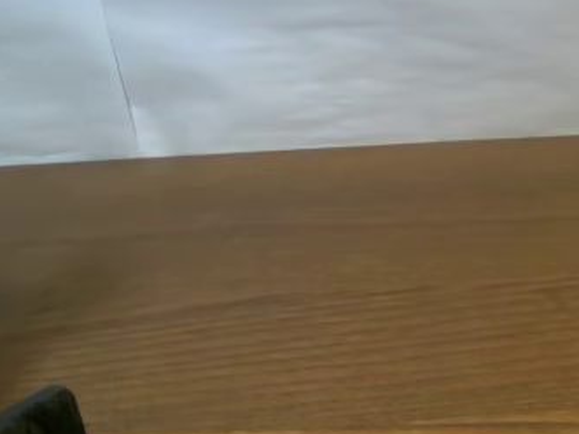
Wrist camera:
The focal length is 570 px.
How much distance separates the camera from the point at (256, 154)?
643 mm
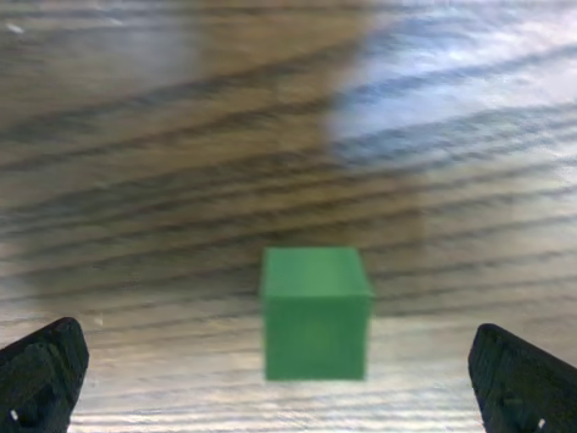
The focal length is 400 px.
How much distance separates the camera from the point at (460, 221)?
114 mm
